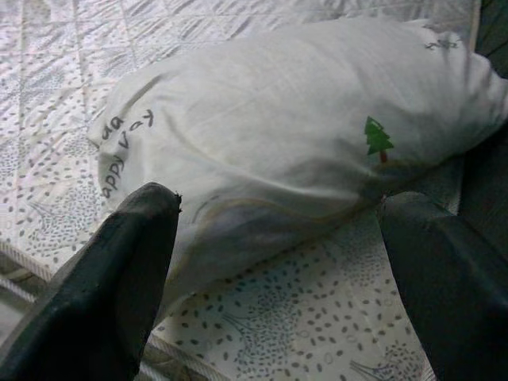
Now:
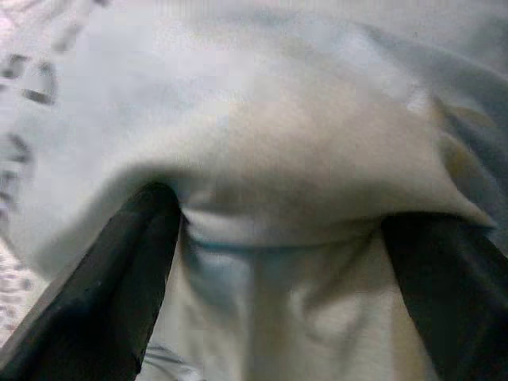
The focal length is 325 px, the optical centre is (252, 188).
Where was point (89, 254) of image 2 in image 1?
on the gripper
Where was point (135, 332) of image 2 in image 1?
on the gripper
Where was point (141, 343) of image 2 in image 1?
on the gripper
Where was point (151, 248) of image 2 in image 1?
on the gripper
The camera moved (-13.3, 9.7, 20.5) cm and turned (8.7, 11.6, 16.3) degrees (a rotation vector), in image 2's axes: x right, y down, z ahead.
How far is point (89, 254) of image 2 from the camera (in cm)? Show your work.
Same point in image 1: it moves with the camera, so can't triangulate
Depth by eye: about 6.3 cm
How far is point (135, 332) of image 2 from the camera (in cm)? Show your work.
Same point in image 1: it moves with the camera, so can't triangulate
Depth by eye: about 6.9 cm
